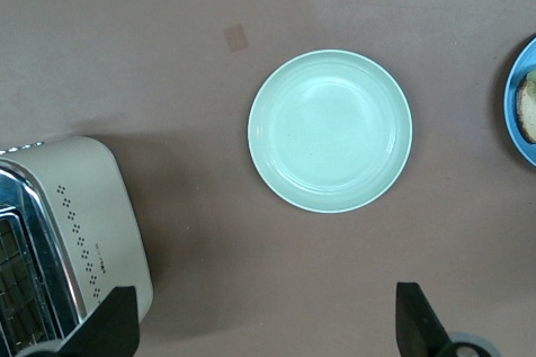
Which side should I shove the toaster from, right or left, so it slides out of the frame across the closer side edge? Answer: right
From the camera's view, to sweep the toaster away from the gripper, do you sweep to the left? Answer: yes
